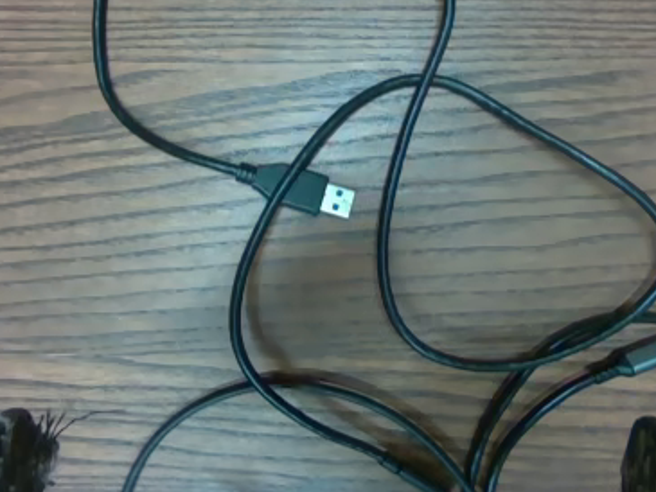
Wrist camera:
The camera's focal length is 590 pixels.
Does the gap between the lens and the surface at (x=538, y=311) exceed 60 cm?
A. Yes
B. No
B.
Compute the norm of the vector from the surface at (x=520, y=422) to the surface at (x=248, y=11).
A. 33.8 cm
B. 56.4 cm
C. 20.3 cm
C.
Tell me how far it is between the surface at (x=538, y=311) and the surface at (x=419, y=331).
A. 10.2 cm
B. 5.0 cm
B.
What's the distance from my viewpoint to the surface at (x=254, y=383)?
A. 48.0 cm
B. 11.9 cm
C. 96.4 cm
D. 23.9 cm
D.
How far back from the lens is the surface at (x=498, y=419)?
A. 53.4 cm
B. 36.1 cm
C. 79.1 cm
D. 24.4 cm
D.
